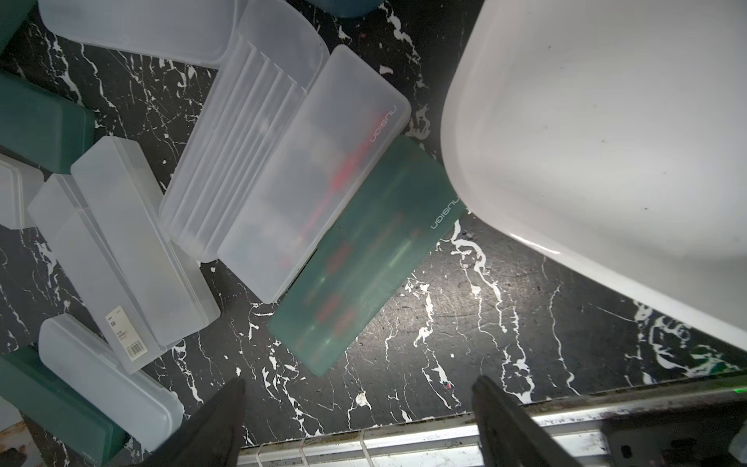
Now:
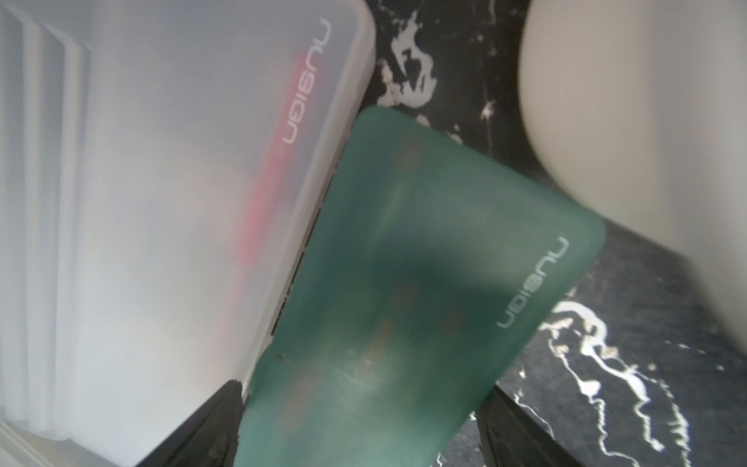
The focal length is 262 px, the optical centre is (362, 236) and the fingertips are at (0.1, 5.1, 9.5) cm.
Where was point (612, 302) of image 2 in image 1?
[490, 247]
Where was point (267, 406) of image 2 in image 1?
[327, 252]
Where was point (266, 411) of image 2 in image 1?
[326, 254]
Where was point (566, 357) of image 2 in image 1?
[467, 271]
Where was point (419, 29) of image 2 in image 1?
[427, 110]
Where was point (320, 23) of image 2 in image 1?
[393, 106]
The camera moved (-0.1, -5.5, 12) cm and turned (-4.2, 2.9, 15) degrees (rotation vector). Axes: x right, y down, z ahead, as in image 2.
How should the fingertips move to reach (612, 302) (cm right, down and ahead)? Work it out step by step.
Match in image 1: (490, 247)
Lens distortion: small
Without the rotation = (490, 247) rotated by (4.2, -2.9, -15) degrees = (471, 197)
Shift in x = 471 - 612 = -141 px
Pixels from centre = 471 - 362 = 109 px
Depth = (focal length * move right - pixels from centre * move ahead) / shift = (262 * (-0.1) - 109 * 12) / (-141) = (-26.2 - 1308) / (-141) = -1334.2 / (-141) = 9.5 cm
Right of the camera ≈ 9.1 cm
Down from the camera ≈ 2.2 cm
From the fingertips = (right, down, depth) - fingertips = (9.1, 2.2, 9.5) - (0.1, 5.1, 9.5) = (9.0, -2.9, 0.0) cm
If I closed now, would that point be between the fingertips? no
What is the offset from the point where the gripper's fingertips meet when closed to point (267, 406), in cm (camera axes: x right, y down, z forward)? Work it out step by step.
Match in image 1: (327, 252)
Lens distortion: small
Without the rotation = (327, 252) rotated by (4.2, -2.9, -15) degrees = (317, 243)
Shift in y = 243 - 406 = -163 px
Pixels from centre = 243 - 236 = 7 px
Depth = (focal length * move down - pixels from centre * move ahead) / shift = (262 * (-5.5) - 7 * 12) / (-163) = (-1441 - 84) / (-163) = -1525 / (-163) = 9.4 cm
Right of the camera ≈ -3.4 cm
Down from the camera ≈ 5.7 cm
From the fingertips = (right, down, depth) - fingertips = (-3.4, 5.7, 9.4) - (0.1, 5.1, 9.5) = (-3.5, 0.6, -0.1) cm
If I closed now, would that point be between the fingertips? maybe
